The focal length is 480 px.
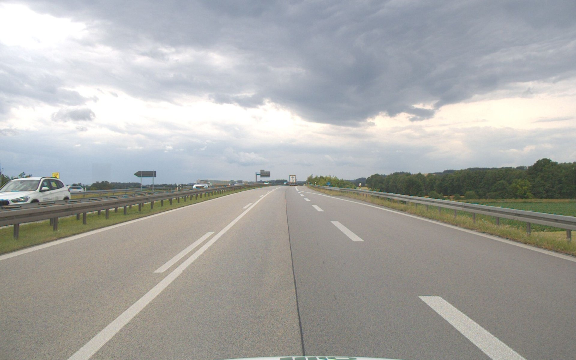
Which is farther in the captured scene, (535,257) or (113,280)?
(535,257)

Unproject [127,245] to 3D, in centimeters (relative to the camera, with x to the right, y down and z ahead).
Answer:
(-381, 149, 1114)

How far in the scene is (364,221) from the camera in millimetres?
18148

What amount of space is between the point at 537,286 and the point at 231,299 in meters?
4.51

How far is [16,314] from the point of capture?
17.5 ft

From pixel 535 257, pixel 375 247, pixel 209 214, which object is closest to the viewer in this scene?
pixel 535 257

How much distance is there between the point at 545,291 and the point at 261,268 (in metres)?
4.40

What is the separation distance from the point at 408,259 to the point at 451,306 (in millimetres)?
3601

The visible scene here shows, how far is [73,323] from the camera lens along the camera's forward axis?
5.05 metres

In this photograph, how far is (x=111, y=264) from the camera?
872cm

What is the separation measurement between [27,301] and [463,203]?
15.5 metres

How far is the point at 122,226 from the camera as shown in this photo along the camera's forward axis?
604 inches

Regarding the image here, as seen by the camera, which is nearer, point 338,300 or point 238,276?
point 338,300

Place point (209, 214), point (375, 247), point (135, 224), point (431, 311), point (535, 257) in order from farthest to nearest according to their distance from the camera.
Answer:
point (209, 214), point (135, 224), point (375, 247), point (535, 257), point (431, 311)

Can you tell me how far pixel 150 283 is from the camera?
7.04 m

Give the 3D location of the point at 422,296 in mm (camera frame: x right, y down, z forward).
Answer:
(1734, 1521, 6462)

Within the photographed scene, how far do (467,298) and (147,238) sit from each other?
8.50 meters

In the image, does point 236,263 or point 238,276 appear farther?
point 236,263

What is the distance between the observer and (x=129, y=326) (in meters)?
4.96

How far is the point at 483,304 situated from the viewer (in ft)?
20.0

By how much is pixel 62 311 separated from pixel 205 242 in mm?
6247

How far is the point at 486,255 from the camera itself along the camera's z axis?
402 inches

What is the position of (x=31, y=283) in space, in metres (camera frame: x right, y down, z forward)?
(-3.71, 1.45, 6.89)
